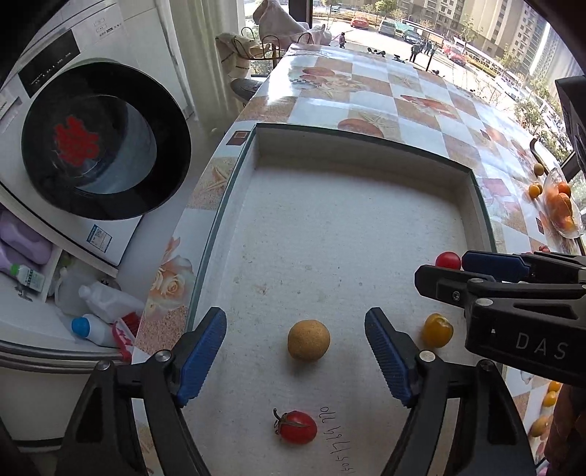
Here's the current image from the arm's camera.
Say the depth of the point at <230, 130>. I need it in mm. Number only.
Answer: 223
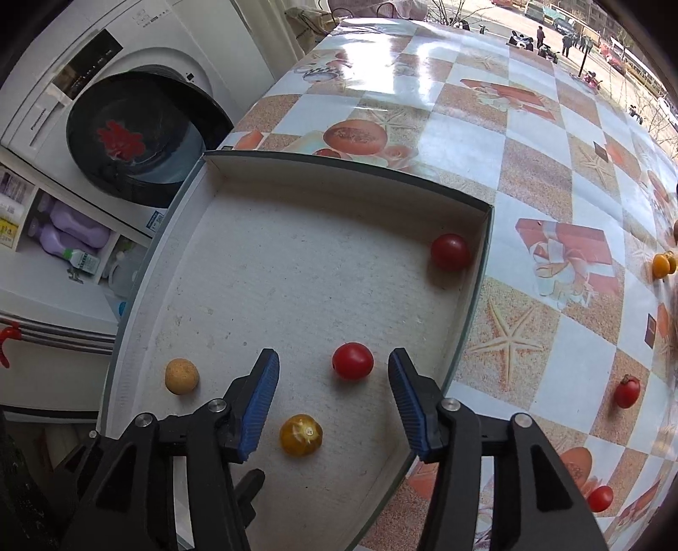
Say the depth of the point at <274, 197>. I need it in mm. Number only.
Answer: 178
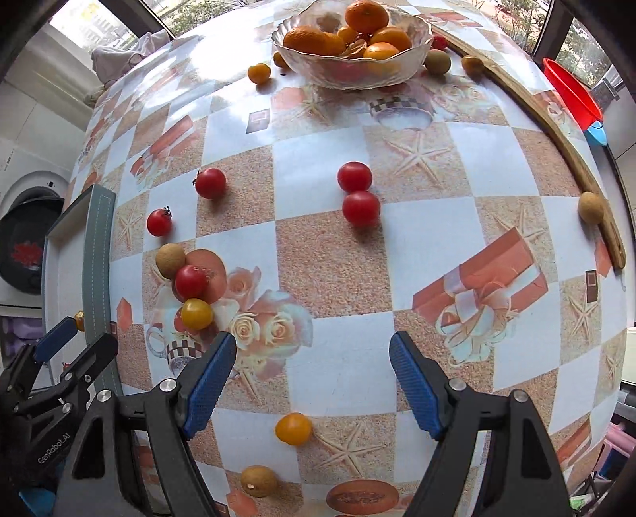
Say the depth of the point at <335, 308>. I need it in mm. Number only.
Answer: 140
